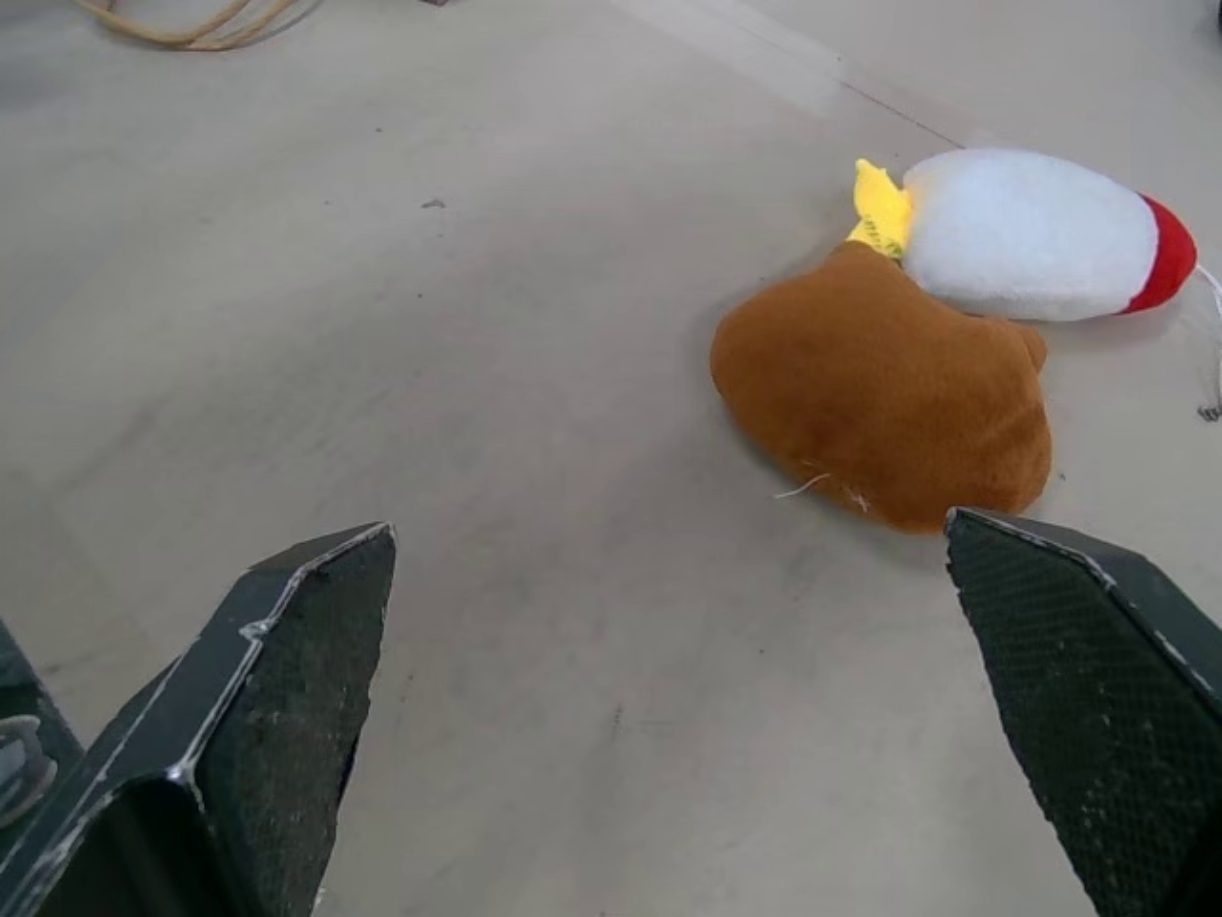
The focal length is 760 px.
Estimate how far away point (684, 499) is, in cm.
21.5
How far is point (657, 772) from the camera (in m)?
0.17
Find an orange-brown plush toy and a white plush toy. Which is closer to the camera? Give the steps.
Orange-brown plush toy: at (888, 392), depth: about 19.8 cm
White plush toy: at (1020, 232), depth: about 24.0 cm
Compare the depths: 19.8 < 24.0
Closer to the camera: orange-brown plush toy
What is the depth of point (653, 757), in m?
0.18
